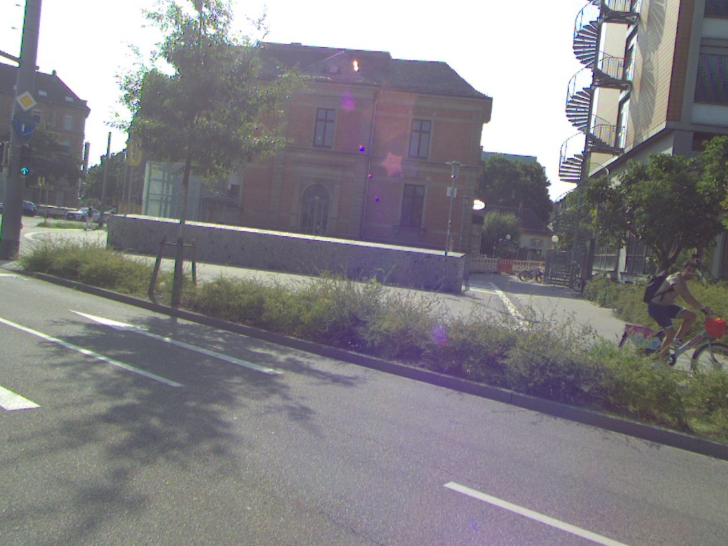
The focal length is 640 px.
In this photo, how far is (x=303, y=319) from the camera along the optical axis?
983 centimetres

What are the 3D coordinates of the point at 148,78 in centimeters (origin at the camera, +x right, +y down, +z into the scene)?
(-432, -376, 1289)

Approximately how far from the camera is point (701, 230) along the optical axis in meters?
22.6

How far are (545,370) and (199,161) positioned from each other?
8139 millimetres

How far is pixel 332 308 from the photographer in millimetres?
9744

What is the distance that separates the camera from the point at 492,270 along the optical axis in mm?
48029

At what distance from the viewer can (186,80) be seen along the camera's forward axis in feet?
37.3

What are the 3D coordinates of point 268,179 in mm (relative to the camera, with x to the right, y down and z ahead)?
(-6266, -5949, 42364)

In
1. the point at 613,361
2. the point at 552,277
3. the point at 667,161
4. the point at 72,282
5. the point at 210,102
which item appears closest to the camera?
the point at 613,361

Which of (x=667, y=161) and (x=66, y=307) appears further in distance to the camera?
(x=667, y=161)

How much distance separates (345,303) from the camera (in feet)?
33.6

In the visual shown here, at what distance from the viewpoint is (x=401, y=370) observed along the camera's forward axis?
8332mm

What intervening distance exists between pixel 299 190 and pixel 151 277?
27110 mm

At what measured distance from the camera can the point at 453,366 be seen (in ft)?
27.2

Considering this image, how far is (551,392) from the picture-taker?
748 centimetres

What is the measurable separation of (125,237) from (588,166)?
2597 centimetres

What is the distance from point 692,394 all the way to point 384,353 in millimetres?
4060

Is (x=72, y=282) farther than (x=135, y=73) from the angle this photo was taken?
Yes

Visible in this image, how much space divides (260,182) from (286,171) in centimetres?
223

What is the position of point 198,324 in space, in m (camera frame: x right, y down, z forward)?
(-2.75, 0.82, 10.76)

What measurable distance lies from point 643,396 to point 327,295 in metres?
5.32

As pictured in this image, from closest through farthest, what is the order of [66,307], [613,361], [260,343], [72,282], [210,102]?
1. [613,361]
2. [260,343]
3. [66,307]
4. [210,102]
5. [72,282]

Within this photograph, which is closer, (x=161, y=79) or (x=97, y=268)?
(x=161, y=79)
